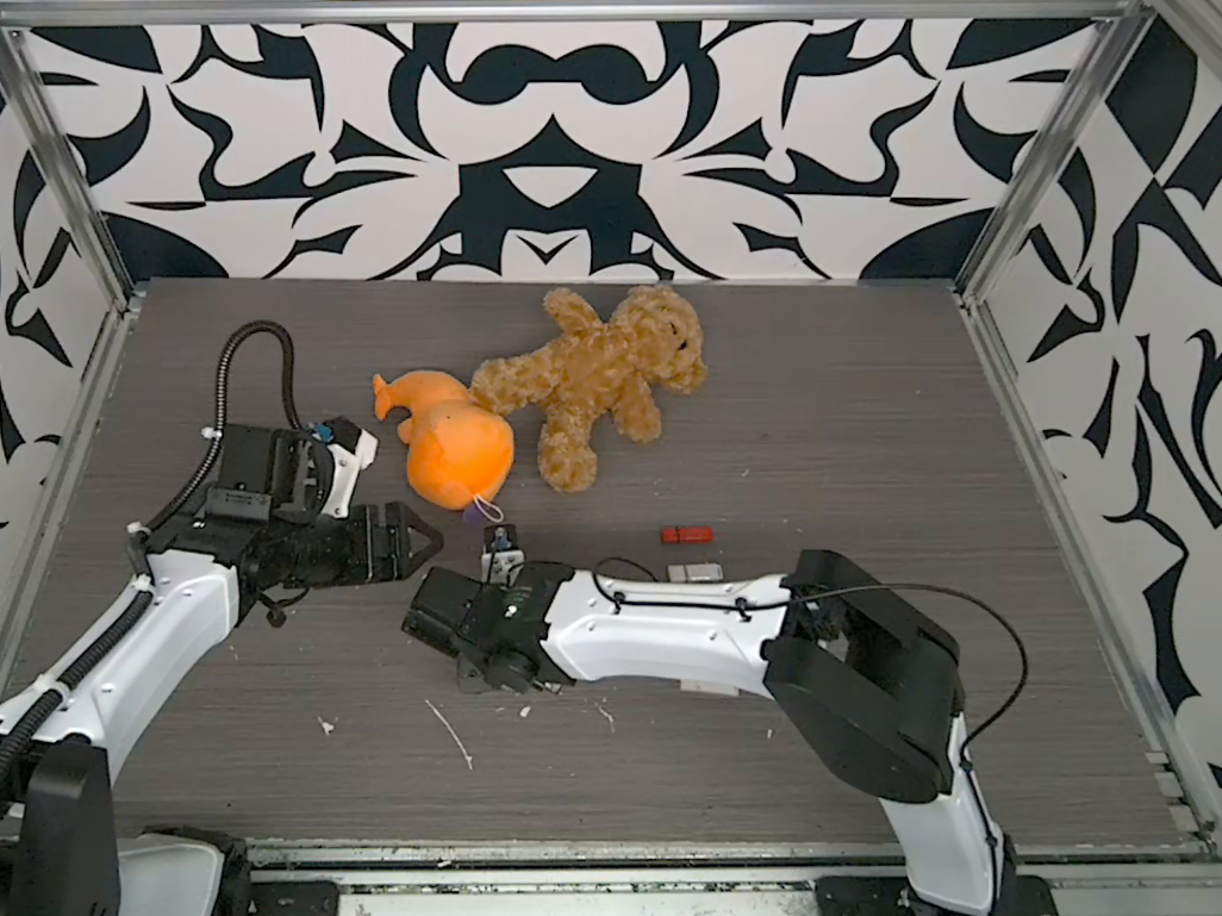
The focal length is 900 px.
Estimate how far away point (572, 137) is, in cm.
109.8
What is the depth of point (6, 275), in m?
1.009
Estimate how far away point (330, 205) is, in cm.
116.4
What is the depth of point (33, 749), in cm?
44.0
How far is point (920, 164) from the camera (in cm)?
112.7
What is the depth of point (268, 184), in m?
1.142
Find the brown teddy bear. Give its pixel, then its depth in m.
(618, 361), 1.061 m
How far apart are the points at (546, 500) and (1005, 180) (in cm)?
72.1
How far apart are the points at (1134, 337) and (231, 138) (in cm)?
103.8
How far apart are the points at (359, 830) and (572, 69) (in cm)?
81.2
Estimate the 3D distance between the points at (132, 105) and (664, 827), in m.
0.957
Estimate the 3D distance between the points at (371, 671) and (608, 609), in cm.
38.3
